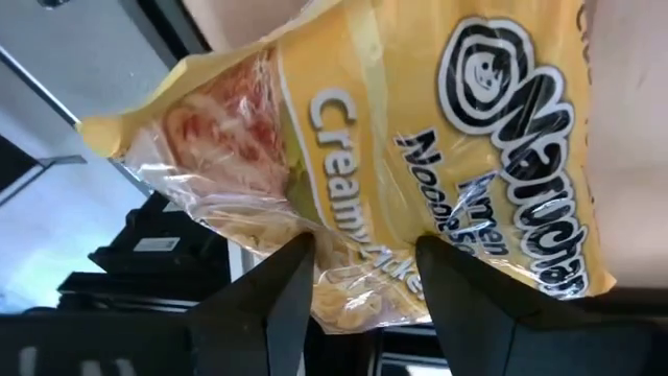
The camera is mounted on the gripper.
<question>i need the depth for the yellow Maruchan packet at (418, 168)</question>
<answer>8.4 cm.</answer>
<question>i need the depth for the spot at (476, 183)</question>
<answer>8.3 cm.</answer>
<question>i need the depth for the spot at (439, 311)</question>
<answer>9.0 cm.</answer>
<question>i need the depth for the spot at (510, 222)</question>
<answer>9.0 cm.</answer>
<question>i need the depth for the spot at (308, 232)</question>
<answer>10.3 cm.</answer>
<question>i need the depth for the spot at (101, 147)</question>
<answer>8.8 cm.</answer>
